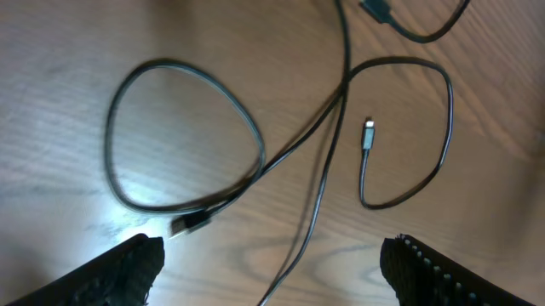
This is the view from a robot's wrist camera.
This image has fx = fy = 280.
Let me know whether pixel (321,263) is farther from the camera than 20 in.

No.

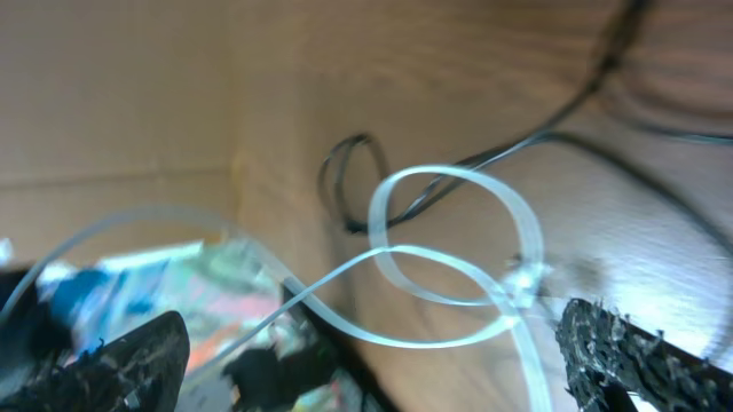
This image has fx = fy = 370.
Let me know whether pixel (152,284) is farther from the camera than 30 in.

Yes.

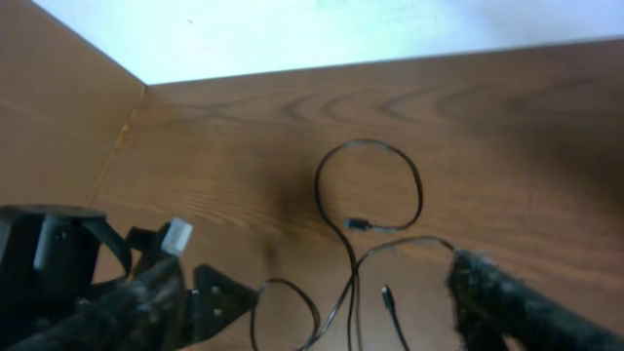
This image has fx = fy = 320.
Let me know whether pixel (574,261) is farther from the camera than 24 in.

No.

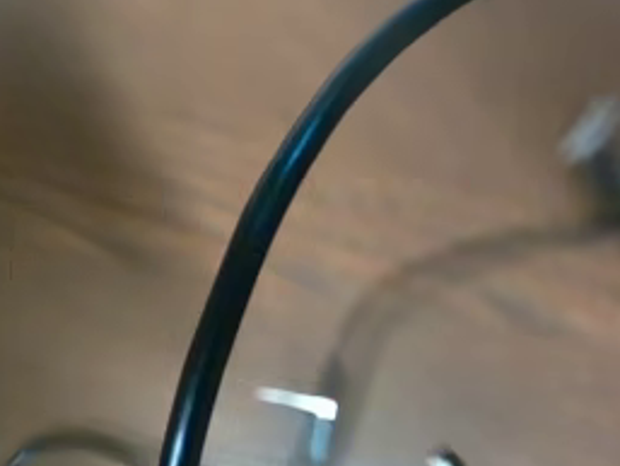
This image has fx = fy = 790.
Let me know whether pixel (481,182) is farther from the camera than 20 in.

No.

